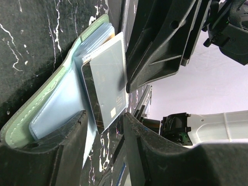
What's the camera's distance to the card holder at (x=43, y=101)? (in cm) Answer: 9.6
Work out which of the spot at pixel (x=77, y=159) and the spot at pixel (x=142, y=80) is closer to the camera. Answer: spot at pixel (x=77, y=159)
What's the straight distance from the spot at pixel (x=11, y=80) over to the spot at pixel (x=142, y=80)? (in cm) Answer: 14.0
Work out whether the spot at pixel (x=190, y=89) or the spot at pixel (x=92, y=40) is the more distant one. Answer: spot at pixel (x=190, y=89)
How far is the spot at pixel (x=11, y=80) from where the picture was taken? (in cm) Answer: 8.2
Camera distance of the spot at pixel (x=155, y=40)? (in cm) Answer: 17.8
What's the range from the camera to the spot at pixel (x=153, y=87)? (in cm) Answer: 77.0
